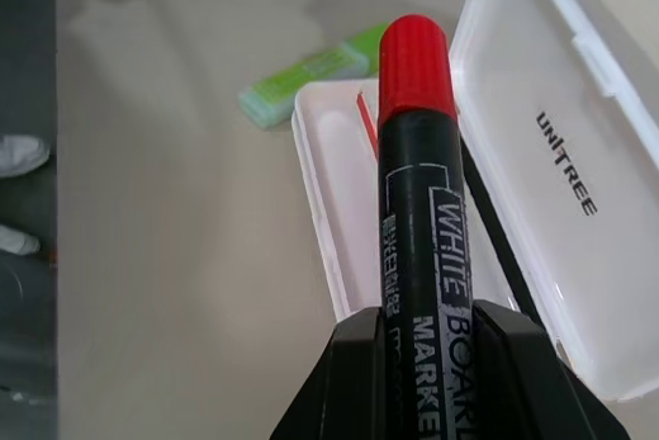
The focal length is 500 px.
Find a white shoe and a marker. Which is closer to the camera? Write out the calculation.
White shoe: pixel (15, 155), depth: about 95.5 cm
Marker: pixel (432, 422), depth: about 7.6 cm
Depths: 7.6 < 95.5
Closer: marker
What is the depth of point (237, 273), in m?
0.232
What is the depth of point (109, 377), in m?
0.201
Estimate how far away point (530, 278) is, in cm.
23.6
